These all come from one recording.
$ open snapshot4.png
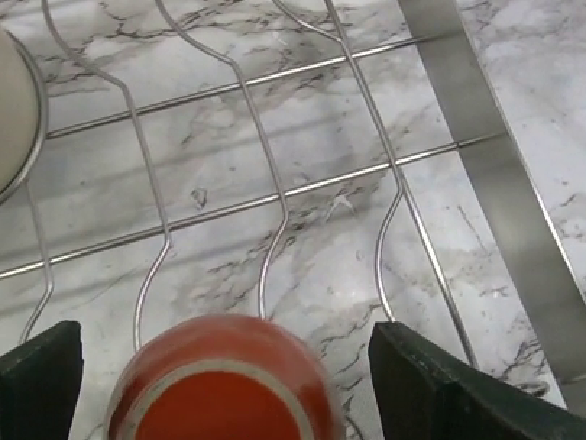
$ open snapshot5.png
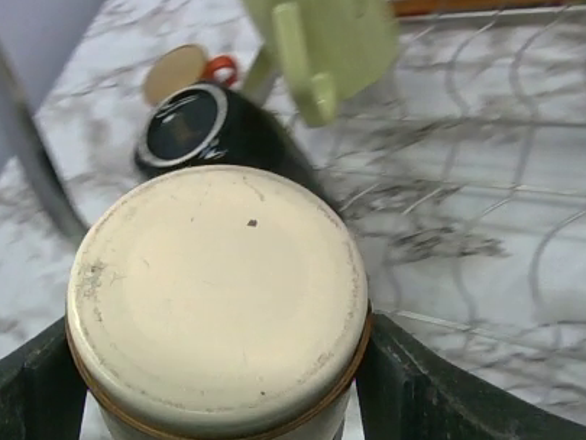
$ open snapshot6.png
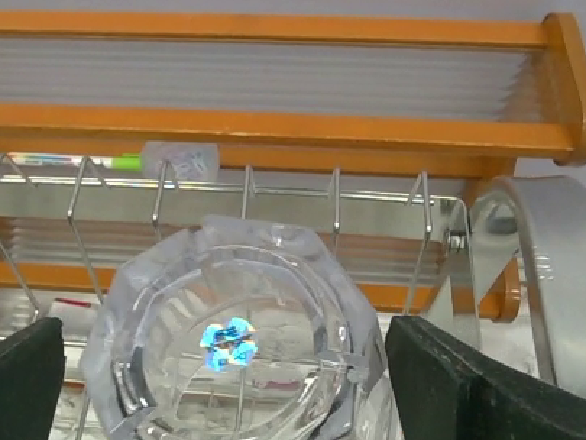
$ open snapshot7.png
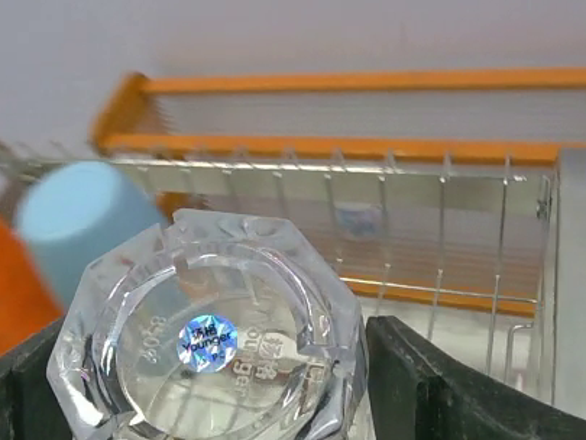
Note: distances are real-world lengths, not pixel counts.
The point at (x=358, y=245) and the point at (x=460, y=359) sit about 182mm from each other.
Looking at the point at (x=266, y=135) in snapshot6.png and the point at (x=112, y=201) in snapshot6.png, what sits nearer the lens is the point at (x=112, y=201) in snapshot6.png.
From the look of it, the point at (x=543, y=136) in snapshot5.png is 369mm from the camera.
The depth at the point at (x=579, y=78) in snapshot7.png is 462mm.
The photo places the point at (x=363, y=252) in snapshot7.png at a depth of 599mm.
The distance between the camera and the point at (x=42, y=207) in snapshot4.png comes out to 221mm.
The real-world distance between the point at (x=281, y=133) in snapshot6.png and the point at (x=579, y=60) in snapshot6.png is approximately 178mm.
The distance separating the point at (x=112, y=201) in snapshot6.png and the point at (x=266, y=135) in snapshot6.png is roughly 128mm.
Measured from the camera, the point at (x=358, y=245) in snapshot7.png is 593mm away.
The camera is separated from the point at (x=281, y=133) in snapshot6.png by 331mm.
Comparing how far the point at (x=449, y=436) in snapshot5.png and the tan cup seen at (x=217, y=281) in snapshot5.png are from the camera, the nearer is the point at (x=449, y=436) in snapshot5.png.
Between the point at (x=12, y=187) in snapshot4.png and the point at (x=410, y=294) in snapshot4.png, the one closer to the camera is the point at (x=12, y=187) in snapshot4.png.
